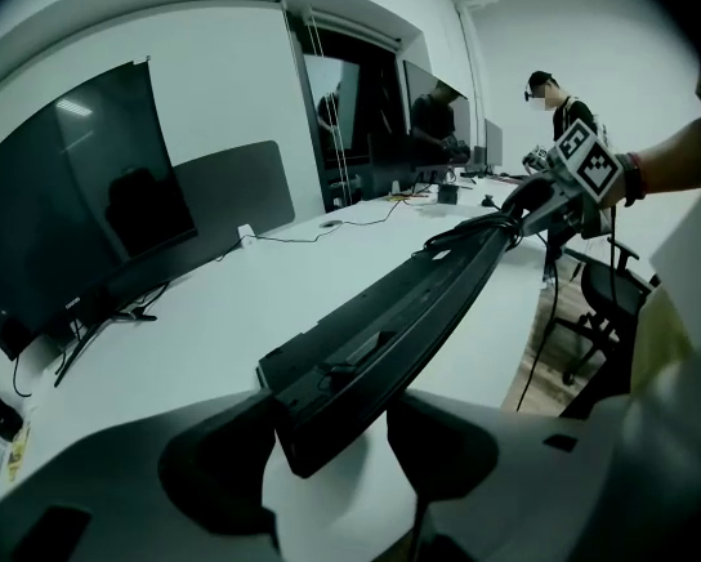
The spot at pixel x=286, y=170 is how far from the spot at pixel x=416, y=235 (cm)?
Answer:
59.0 centimetres
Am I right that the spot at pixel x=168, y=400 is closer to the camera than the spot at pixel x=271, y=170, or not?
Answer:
yes
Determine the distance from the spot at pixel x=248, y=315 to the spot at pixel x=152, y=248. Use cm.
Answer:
25.6 centimetres
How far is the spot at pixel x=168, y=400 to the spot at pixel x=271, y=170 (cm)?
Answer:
54.2 centimetres
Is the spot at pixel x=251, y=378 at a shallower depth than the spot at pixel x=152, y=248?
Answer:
yes
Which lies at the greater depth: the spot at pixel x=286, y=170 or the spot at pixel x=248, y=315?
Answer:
the spot at pixel x=286, y=170
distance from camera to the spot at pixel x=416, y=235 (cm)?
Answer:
39.5 centimetres
